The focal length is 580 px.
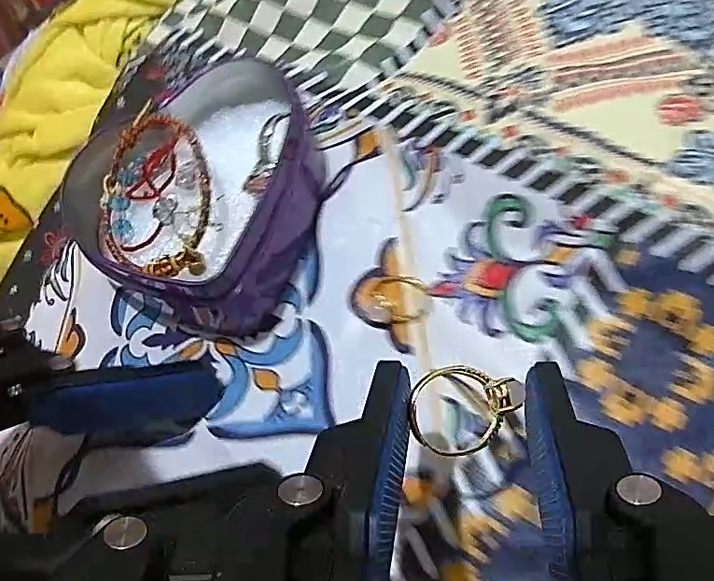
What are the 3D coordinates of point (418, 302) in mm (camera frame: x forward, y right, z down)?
(182, 19, 4)

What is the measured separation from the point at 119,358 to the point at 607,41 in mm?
211

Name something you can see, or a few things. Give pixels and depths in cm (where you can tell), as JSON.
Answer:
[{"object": "heart-shaped tin", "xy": [254, 258], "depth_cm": 17.7}, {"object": "gold ring", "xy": [464, 412]}, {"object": "yellow blanket", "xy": [58, 108], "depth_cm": 44.3}]

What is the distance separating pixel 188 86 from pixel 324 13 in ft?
0.27

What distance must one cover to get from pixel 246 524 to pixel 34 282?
0.25m

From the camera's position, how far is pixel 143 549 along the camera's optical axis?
72 mm

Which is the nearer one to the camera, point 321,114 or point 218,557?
point 218,557

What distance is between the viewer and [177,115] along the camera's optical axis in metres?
0.21

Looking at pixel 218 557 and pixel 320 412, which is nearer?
pixel 218 557

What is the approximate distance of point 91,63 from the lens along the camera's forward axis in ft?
1.47

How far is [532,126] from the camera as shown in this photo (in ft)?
0.58

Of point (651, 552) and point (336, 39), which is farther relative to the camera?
point (336, 39)

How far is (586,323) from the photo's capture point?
162 mm

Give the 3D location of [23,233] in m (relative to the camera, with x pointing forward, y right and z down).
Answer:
(0.420, -0.279, -0.039)

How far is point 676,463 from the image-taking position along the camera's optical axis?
0.453 ft

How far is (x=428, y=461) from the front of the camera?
0.507ft

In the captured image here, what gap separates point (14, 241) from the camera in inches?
16.51

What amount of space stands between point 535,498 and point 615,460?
0.209 ft
